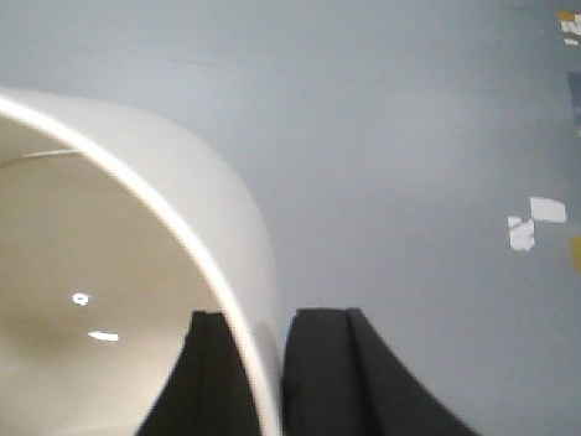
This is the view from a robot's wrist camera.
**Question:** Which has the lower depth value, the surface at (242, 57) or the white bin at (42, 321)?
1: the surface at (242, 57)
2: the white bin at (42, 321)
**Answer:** 2

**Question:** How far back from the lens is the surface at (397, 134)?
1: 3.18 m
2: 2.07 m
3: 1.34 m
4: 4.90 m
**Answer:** 3

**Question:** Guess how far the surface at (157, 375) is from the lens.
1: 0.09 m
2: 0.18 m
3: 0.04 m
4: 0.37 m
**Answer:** 2

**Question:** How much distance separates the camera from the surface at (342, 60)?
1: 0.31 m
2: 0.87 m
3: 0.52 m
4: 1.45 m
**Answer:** 4

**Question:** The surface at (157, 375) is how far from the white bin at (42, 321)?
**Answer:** 0.04 m

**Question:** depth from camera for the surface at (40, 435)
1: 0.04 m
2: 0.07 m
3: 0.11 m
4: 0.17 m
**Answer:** 4

